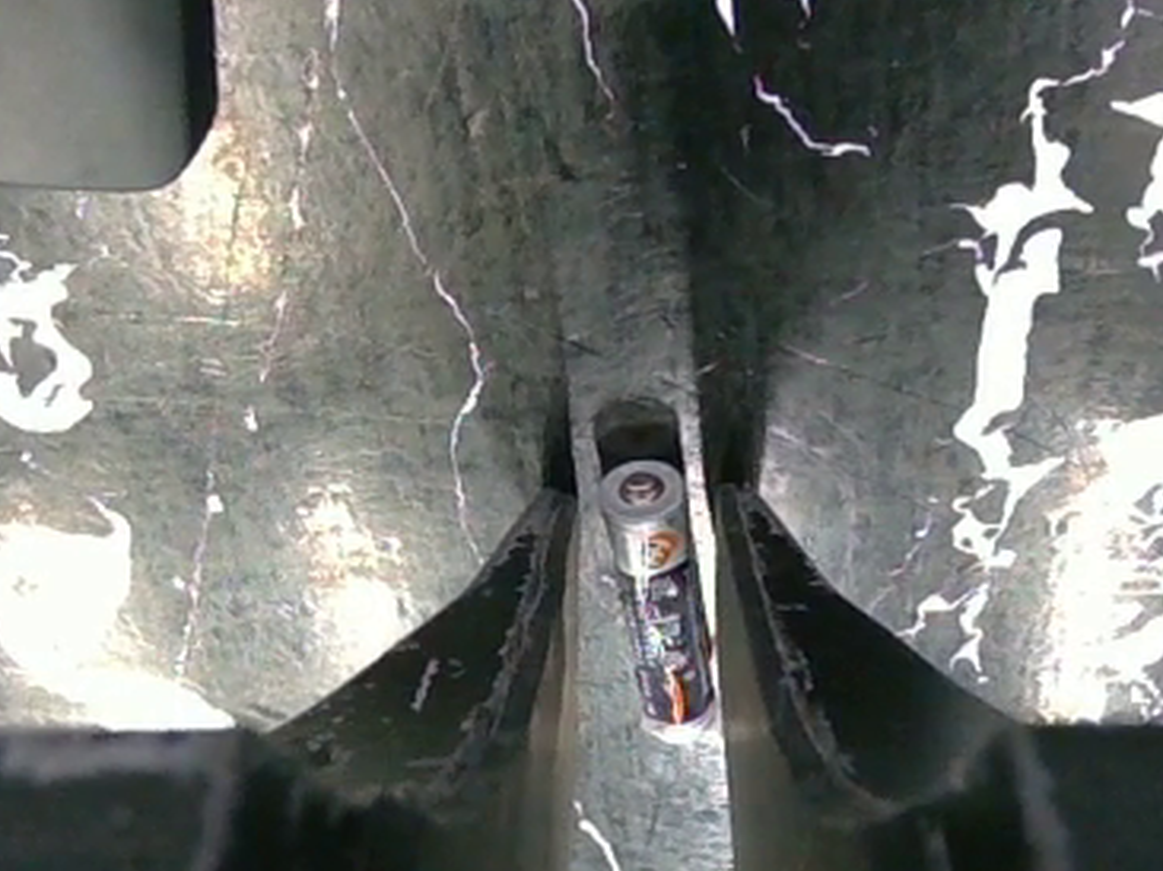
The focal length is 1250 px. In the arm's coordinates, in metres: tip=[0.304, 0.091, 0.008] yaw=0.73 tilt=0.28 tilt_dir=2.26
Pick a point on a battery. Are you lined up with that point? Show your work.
Battery: at (640, 491)
Going straight down, the gripper lands at: (661, 522)
Gap right in the image ≈ -0.002 m
Gap up in the image ≈ 0.006 m
Image right, in the arm's axes = (cos(yaw), sin(yaw)) = (cos(0.73), sin(0.73)) = (0.745, 0.667)
Image up, in the arm's axes = (-sin(yaw), cos(yaw)) = (-0.667, 0.745)
Move = gap right × image right + gap up × image up = -0.002 × (0.745, 0.667) + 0.006 × (-0.667, 0.745) = (-0.005, 0.003) m
Target = tip + move = (0.304, 0.091) + (-0.005, 0.003) = (0.299, 0.094) m
Length of the move = √((-0.005)² + 0.003²) = 0.006 m
Lined up (within 0.02 m)? 0.006 < 0.02, so yes
